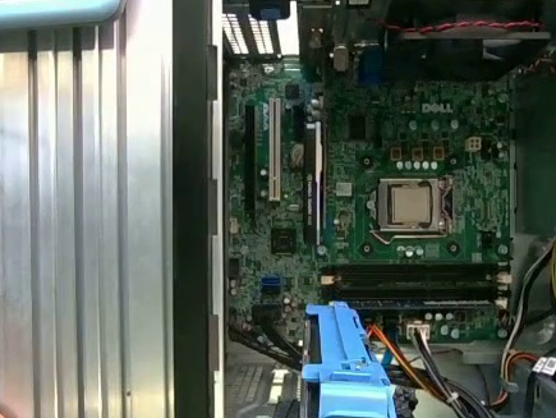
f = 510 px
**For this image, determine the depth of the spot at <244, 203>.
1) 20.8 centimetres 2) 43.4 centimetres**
2

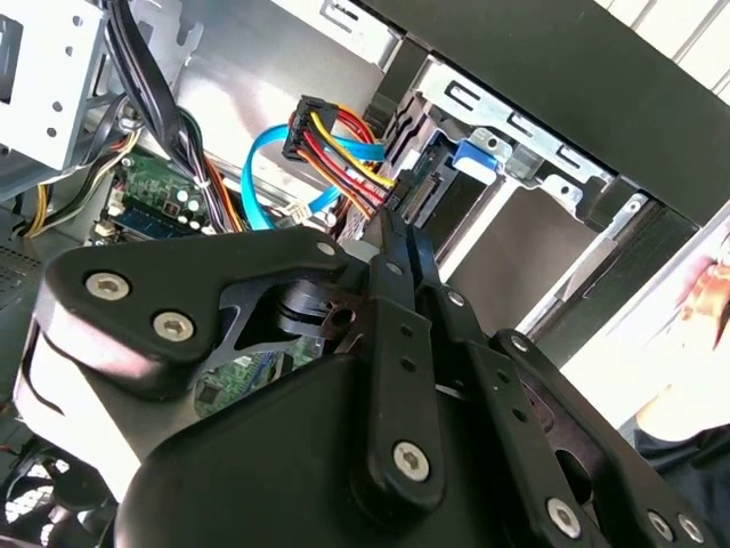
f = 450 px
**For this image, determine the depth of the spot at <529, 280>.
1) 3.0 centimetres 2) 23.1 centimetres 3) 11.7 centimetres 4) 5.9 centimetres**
2

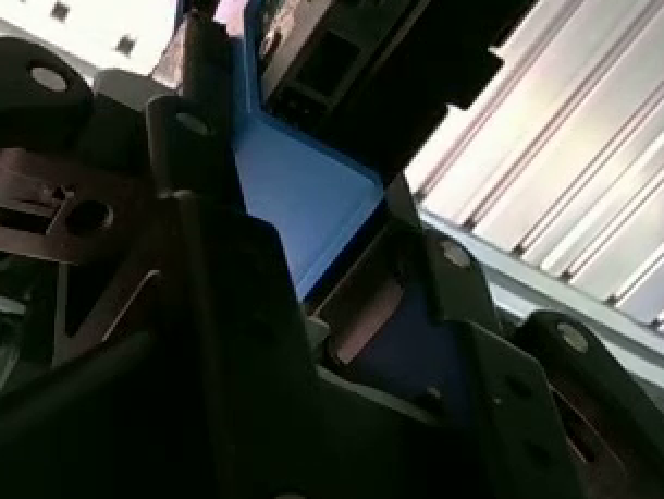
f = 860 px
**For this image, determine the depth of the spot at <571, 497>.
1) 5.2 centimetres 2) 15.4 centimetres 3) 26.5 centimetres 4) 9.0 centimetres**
4

